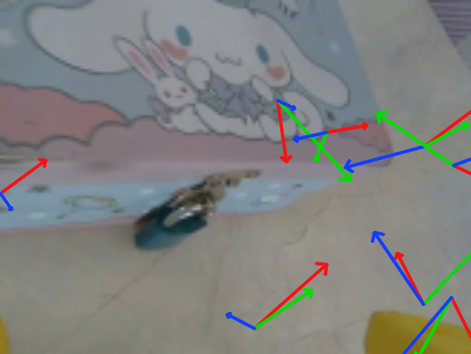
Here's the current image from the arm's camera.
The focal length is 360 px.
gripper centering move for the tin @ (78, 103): left 2.7 centimetres / up 5.4 centimetres
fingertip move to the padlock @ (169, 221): left 0.6 centimetres / up 0.2 centimetres / forward 5.3 centimetres
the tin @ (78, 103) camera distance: 8.9 centimetres
